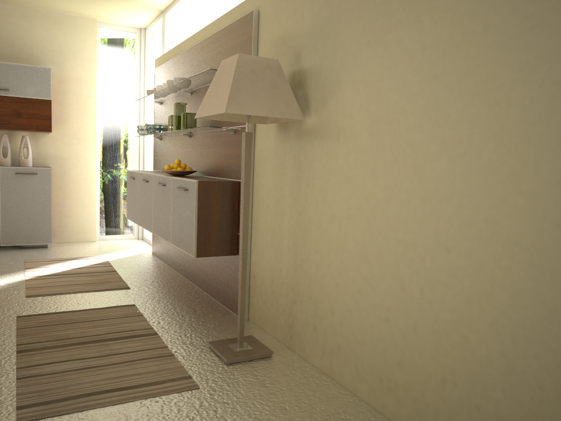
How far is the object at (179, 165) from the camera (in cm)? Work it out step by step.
Edges: (163, 167), (192, 169)
Real size: about 25.8 cm
Size in pixels = sqrt((192 - 163)^2 + (169 - 167)^2) = 29 px
Focal length: about 490 px
Distance = focal length * real size / size in pixels = 490 * 25.8 / 29 = 435.9 cm
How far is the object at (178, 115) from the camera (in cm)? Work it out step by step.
Edges: (180, 102), (178, 129)
Real size: about 25.0 cm
Size in pixels = sqrt((180 - 178)^2 + (129 - 102)^2) = 27 px
Distance = focal length * real size / size in pixels = 490 * 25.0 / 27 = 453.7 cm
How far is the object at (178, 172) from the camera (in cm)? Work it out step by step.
Edges: (160, 170), (196, 171)
Real size: about 32.7 cm
Size in pixels = sqrt((196 - 160)^2 + (171 - 170)^2) = 36 px
Distance = focal length * real size / size in pixels = 490 * 32.7 / 36 = 445.1 cm
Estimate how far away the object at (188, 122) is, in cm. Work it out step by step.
Edges: (186, 112), (186, 129)
Real size: about 14.6 cm
Size in pixels = 129 - 112 = 17 px
Distance = focal length * real size / size in pixels = 490 * 14.6 / 17 = 420.8 cm
